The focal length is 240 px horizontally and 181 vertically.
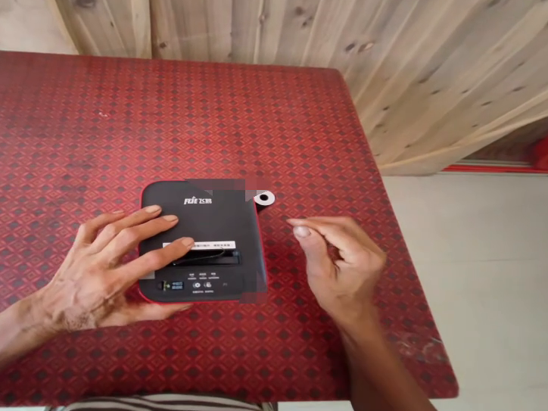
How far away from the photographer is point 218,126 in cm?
42.2

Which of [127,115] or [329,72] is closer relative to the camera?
[127,115]

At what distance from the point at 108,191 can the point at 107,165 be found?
0.059 m

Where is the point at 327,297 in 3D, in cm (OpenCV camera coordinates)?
(4.9, 12.2, 27.7)

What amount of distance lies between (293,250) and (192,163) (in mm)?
232

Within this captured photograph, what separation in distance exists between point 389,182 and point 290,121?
133.0 centimetres

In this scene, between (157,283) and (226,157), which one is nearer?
(157,283)

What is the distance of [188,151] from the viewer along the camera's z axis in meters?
0.380

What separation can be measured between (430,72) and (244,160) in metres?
0.760

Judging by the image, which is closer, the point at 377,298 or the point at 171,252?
the point at 171,252

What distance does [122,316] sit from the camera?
0.184 meters

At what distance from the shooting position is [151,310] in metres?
0.198

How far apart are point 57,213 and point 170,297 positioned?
233mm

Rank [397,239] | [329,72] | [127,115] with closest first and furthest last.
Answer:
[127,115]
[397,239]
[329,72]

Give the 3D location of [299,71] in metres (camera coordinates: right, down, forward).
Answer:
(0.045, -0.362, 0.548)

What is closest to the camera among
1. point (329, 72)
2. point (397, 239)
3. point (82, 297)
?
point (82, 297)

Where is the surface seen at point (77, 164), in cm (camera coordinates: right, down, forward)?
(-29.1, -8.5, 29.8)

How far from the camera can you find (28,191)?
0.837ft

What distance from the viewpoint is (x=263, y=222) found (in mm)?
379

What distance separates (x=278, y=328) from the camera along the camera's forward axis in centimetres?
31.9

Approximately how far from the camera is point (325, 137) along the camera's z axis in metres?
0.494

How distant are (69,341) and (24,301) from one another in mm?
110

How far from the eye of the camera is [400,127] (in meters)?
1.123
